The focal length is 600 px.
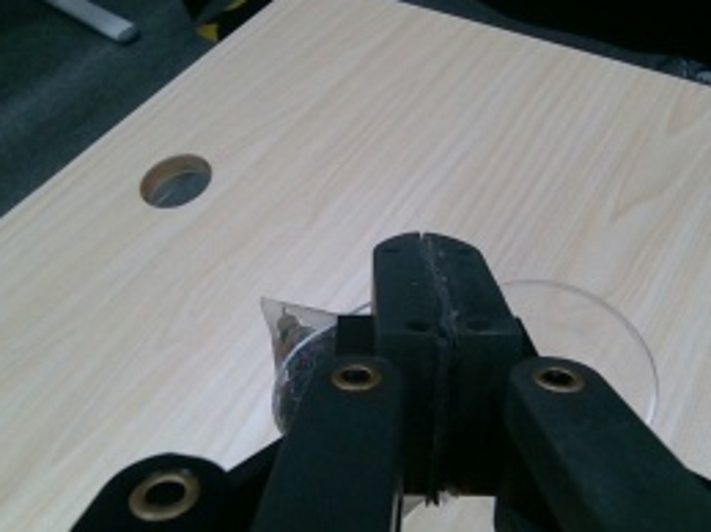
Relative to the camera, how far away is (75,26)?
1.890m

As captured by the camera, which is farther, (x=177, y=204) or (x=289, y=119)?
(x=289, y=119)

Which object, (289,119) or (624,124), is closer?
(624,124)

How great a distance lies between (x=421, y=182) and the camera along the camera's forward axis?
0.380m

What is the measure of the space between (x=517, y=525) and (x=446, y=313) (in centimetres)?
3.1

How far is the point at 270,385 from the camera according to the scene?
30.9 cm

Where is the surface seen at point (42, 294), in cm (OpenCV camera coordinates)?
(-18.9, 1.7, 36.5)

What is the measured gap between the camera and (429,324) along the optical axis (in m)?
0.087

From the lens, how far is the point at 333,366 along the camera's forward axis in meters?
0.078

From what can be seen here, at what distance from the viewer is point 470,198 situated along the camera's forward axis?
1.203 ft

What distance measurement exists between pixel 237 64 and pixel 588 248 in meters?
0.311

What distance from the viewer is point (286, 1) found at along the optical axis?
53.1 cm

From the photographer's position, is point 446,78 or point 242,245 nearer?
point 242,245

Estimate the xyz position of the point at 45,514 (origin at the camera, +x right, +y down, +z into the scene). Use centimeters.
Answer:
(-14.6, 11.7, 28.5)

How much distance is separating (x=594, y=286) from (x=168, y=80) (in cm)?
157.2

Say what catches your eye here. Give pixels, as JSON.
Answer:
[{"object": "small clear packet", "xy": [289, 344]}]

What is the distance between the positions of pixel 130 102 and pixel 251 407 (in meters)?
1.510

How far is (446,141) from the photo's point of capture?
15.70 inches
